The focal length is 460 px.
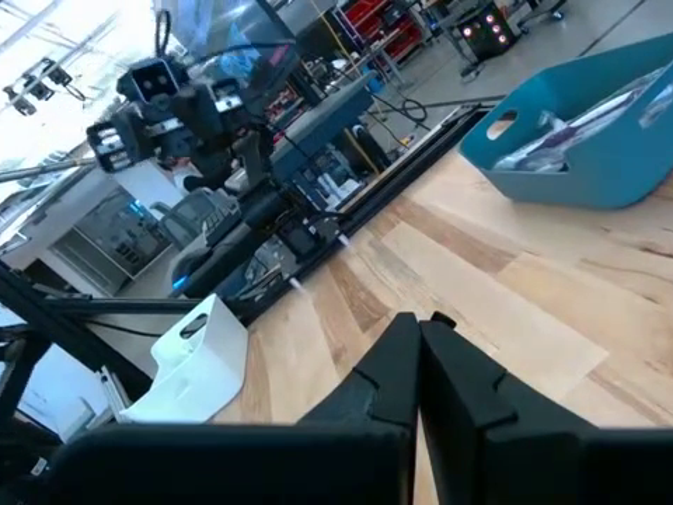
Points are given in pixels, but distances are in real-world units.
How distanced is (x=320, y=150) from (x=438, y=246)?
0.74 m

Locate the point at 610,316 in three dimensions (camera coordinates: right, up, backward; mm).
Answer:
(182, -42, -285)

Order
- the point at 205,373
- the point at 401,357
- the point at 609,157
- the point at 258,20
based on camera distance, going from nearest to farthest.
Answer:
1. the point at 401,357
2. the point at 609,157
3. the point at 205,373
4. the point at 258,20

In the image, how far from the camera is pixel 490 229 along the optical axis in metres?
0.47

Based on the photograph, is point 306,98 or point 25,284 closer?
point 25,284

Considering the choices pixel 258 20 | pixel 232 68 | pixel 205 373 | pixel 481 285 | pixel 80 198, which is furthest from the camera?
pixel 80 198

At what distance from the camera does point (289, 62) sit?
3.362ft

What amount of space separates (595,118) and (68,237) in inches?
185.51

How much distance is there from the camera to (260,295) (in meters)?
0.77

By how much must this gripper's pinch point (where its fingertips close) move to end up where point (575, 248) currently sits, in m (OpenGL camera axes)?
(0.177, 0.022, -0.250)

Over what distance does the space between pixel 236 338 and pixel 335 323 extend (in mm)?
194

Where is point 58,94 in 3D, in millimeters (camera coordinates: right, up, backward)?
(-2360, 1344, -4070)

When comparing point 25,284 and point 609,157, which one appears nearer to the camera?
point 609,157

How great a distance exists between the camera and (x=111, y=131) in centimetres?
54.4

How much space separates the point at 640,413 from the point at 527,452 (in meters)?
0.24

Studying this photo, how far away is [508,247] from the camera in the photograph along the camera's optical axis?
426 mm

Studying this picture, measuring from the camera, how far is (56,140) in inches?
162.45

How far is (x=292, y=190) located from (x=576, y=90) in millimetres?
438

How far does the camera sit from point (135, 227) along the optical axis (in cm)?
442.3

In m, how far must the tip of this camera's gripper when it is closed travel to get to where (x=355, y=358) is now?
0.37

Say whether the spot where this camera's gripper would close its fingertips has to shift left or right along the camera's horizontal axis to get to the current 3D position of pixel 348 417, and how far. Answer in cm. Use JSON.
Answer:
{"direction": "left", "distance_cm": 1.8}

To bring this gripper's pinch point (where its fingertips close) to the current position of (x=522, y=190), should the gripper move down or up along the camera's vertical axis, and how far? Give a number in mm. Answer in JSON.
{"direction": "up", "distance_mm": 83}

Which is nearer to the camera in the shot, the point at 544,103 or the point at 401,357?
the point at 401,357

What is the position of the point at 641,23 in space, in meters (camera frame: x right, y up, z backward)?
(1.850, 1.393, -2.592)

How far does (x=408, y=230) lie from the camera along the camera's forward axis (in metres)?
0.62

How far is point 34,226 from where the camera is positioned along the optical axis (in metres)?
4.16

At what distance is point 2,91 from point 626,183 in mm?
4846
